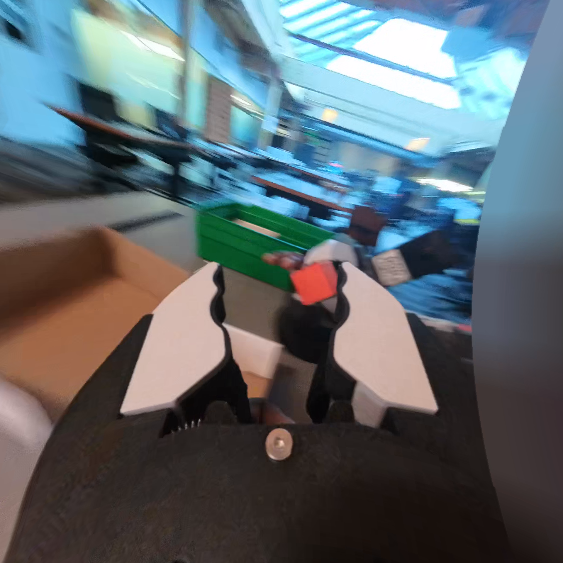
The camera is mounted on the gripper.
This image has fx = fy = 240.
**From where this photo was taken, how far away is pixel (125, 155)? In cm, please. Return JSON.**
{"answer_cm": 250.7}

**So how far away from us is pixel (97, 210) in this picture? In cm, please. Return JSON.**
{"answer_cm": 56.4}

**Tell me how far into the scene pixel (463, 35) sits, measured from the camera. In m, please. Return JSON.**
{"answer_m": 3.028}

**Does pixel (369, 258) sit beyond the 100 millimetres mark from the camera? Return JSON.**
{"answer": true}

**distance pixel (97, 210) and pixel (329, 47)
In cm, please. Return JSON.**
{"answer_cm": 616.6}

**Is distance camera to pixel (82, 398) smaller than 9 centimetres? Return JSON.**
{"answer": true}

